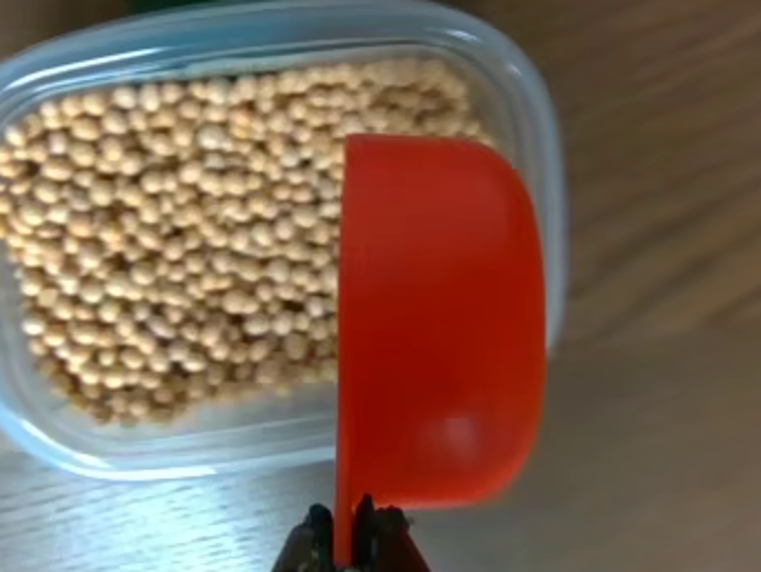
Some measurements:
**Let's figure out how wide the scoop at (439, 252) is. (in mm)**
29

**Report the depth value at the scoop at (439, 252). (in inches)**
3.9

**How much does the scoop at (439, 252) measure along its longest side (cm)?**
5.4

